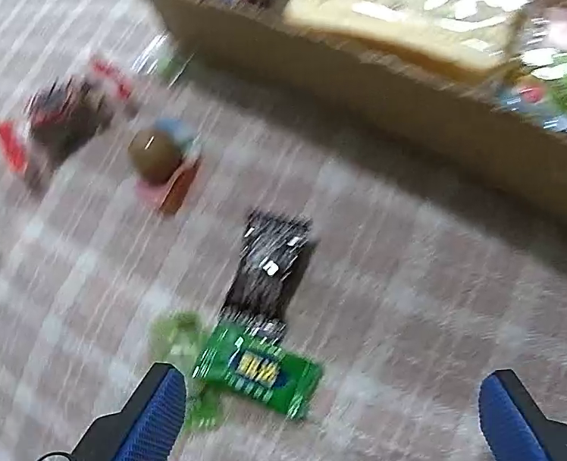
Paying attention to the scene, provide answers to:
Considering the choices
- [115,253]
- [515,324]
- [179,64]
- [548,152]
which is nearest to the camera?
[548,152]

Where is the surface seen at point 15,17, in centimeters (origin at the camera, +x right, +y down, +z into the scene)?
(-24.3, -19.1, 33.7)

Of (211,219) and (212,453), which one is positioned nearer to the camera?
(212,453)

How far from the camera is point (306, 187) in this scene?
209mm

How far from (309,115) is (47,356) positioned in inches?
6.97

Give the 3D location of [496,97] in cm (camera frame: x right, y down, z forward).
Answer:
(8.7, -5.6, 17.4)

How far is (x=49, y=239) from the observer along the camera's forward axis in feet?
0.77

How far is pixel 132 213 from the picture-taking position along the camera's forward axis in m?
0.23

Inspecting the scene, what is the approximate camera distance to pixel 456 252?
0.18 meters

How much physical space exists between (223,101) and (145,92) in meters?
0.05

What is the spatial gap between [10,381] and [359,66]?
8.81 inches

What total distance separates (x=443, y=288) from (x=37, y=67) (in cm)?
30.8

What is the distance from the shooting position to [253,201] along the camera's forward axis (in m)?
0.21

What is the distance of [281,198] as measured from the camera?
21.1 centimetres

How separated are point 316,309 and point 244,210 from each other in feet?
0.19

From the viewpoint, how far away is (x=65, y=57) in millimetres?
290

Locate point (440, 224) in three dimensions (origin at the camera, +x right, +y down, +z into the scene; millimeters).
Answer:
(66, -3, 189)

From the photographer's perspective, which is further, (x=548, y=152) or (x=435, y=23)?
(x=435, y=23)

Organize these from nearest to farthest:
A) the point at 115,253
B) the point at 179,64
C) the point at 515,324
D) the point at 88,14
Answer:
the point at 515,324 < the point at 115,253 < the point at 179,64 < the point at 88,14

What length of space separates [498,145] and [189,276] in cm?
14.0

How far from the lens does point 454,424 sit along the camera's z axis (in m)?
0.16

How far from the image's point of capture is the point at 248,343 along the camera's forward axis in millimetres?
180

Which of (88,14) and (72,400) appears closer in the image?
(72,400)
